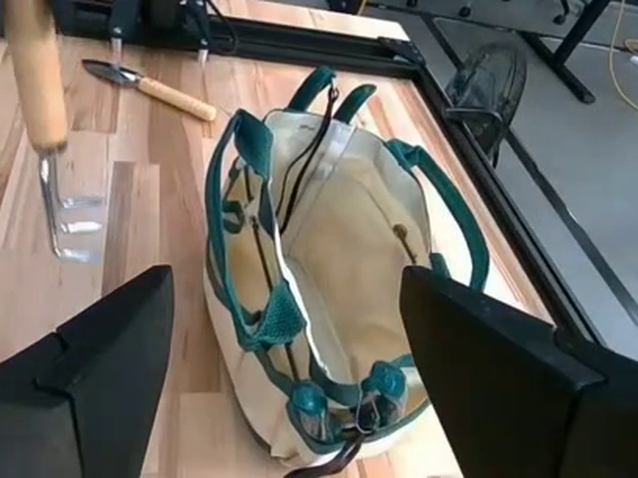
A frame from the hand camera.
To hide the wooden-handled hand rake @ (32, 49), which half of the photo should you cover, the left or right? left
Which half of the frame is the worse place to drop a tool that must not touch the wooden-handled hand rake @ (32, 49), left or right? left
